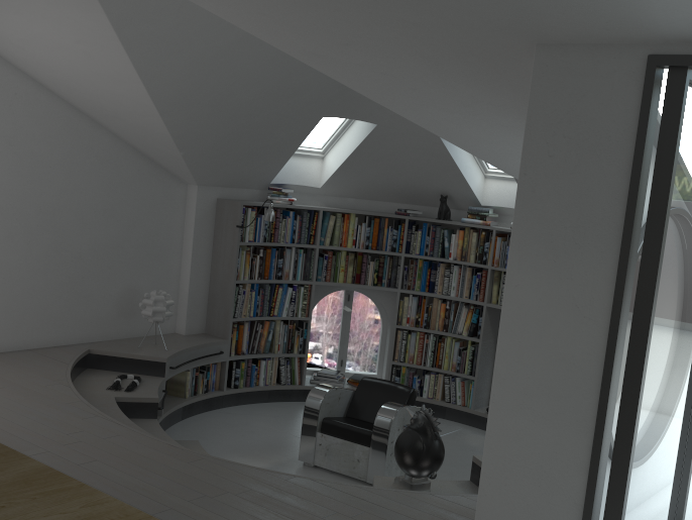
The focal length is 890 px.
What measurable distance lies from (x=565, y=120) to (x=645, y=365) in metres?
1.12

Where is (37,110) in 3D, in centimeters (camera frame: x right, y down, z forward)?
(-251, -122, 727)

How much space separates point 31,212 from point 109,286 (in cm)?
107

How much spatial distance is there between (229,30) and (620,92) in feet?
10.4

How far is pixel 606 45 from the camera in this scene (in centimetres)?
388

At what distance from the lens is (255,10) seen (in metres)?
4.73

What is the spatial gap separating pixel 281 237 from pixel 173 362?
72.7 inches

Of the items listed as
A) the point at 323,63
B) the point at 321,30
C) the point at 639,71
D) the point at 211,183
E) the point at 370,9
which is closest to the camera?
the point at 639,71

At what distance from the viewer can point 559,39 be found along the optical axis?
3.99 m

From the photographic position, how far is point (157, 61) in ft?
20.3

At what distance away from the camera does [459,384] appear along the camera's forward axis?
9.28 metres

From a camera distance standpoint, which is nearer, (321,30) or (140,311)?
(321,30)

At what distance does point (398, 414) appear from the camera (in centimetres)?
709

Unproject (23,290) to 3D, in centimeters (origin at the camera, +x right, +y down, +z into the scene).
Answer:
(-268, 25, 740)

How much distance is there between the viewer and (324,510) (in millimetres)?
4722

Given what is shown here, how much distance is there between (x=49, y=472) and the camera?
271 cm

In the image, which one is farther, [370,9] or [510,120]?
[510,120]

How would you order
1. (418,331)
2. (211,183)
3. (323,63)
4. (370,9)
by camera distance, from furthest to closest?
(418,331), (211,183), (323,63), (370,9)

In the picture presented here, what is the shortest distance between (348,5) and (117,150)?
416cm

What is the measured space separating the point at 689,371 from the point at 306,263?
6.59 m

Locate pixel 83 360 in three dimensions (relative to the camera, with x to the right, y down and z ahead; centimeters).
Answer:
(-226, 87, 764)

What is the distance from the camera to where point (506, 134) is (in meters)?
5.11
